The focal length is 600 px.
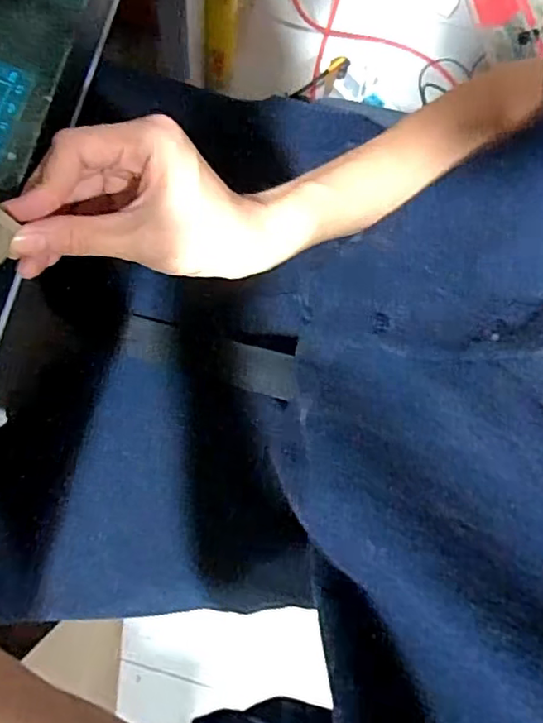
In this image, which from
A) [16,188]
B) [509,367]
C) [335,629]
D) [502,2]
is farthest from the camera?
[502,2]

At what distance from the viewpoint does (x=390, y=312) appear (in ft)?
1.025

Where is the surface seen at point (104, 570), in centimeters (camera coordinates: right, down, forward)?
(-12.8, 15.3, 48.0)

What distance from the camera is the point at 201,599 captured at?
498 mm

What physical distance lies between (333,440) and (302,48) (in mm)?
968

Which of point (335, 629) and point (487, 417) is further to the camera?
point (335, 629)

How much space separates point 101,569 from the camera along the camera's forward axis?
479 mm

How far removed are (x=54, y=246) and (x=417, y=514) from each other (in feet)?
0.618

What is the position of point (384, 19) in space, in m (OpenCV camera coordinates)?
(0.217, -0.648, 1.058)

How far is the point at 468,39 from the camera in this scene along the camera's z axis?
1057mm

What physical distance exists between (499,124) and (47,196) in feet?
0.851

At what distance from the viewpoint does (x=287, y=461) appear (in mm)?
368

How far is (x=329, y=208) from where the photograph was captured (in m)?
0.323

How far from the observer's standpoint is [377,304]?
0.327 meters

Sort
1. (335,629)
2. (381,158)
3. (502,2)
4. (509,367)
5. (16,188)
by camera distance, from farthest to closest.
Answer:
(502,2), (381,158), (335,629), (16,188), (509,367)

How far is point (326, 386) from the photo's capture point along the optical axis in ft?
1.137

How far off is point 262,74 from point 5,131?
909mm

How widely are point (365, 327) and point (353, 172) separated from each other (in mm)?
88

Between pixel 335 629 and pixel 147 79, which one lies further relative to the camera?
pixel 147 79

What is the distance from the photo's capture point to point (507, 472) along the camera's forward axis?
0.745ft

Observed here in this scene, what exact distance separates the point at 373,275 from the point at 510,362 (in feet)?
0.387

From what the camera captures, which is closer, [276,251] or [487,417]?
[487,417]

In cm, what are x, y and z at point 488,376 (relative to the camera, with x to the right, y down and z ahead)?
(8.1, 0.3, 24.1)
